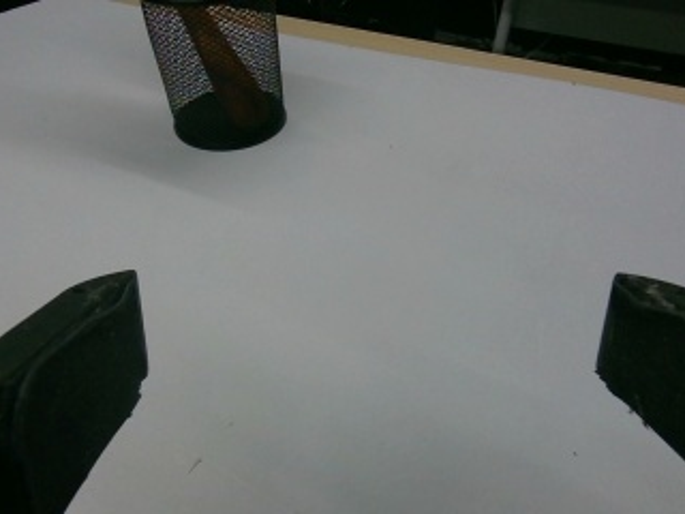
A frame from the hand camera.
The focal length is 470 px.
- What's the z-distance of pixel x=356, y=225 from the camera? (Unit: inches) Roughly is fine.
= 10
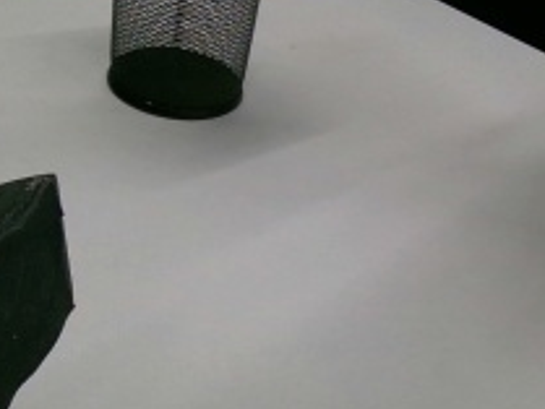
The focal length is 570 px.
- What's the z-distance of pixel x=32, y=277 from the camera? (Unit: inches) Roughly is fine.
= 3
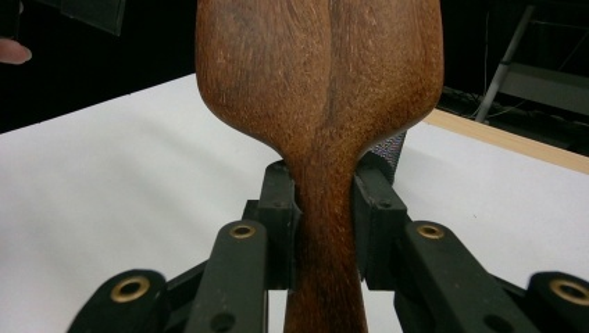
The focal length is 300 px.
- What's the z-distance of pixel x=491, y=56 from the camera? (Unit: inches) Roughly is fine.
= 61
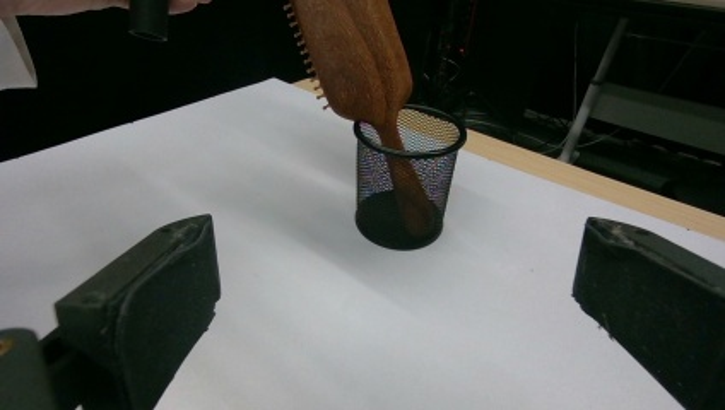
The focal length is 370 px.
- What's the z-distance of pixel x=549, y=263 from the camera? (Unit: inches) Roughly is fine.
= 12
